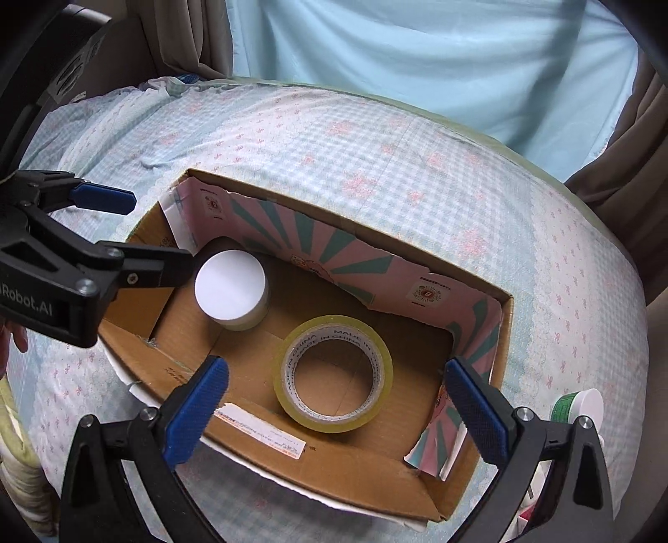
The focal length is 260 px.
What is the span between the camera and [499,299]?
159mm

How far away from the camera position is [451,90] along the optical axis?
512 millimetres

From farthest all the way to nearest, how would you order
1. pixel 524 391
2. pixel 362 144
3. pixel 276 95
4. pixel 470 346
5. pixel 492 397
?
pixel 276 95, pixel 362 144, pixel 524 391, pixel 470 346, pixel 492 397

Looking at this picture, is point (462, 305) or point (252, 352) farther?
point (252, 352)

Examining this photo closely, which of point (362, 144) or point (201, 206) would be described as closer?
point (201, 206)

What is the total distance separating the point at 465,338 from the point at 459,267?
0.08m

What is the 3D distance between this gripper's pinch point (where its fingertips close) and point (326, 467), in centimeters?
8.0

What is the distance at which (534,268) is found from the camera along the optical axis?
27.5 cm

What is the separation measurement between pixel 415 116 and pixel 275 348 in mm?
486

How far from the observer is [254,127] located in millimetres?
389

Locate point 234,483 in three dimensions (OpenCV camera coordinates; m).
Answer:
(-0.092, 0.185, 0.172)

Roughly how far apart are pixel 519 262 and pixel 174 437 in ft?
1.25

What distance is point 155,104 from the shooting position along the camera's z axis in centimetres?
46.8

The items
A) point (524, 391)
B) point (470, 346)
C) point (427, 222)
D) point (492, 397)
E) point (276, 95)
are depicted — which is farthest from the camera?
point (276, 95)

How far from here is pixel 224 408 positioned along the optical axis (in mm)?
155

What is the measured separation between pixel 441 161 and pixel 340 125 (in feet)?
0.61

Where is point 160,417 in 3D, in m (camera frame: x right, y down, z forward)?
(-0.057, 0.044, 0.062)

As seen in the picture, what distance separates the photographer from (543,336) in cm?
23.4

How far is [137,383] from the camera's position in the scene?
12.3cm

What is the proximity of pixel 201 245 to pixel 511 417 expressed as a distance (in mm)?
300

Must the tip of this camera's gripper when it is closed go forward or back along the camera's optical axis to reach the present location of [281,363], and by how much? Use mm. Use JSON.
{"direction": "forward", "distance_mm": 60}

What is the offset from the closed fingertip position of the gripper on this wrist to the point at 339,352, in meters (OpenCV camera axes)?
(0.004, 0.025, 0.099)

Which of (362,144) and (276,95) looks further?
(276,95)

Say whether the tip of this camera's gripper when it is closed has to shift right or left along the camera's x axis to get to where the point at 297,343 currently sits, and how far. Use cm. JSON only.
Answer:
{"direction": "left", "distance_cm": 3.0}

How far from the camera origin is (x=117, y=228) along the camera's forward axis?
0.29 meters

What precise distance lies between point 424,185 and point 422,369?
248 millimetres

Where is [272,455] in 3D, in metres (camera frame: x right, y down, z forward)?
(-0.035, 0.100, 0.122)
